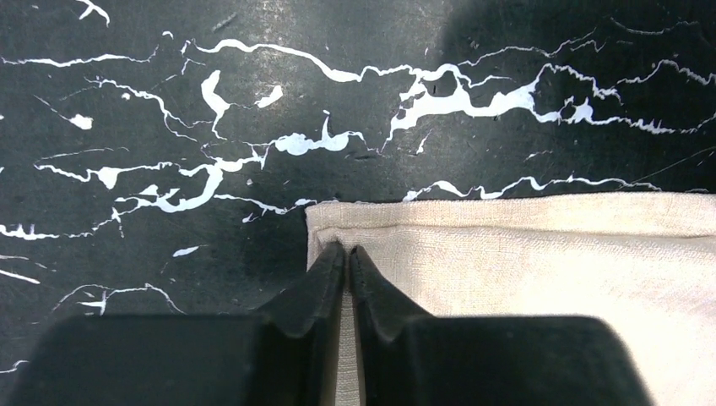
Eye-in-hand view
- What's the camera's distance to pixel (x=540, y=167)?
- Approximately 0.159 m.
- Depth to pixel (x=153, y=85), please.
- Approximately 0.132 m.
- Between pixel (x=480, y=312) and pixel (x=63, y=41), what's closest to the camera?
- Pixel (x=63, y=41).
- Give me the range from the camera to pixel (x=94, y=311).
- Approximately 0.144 m.
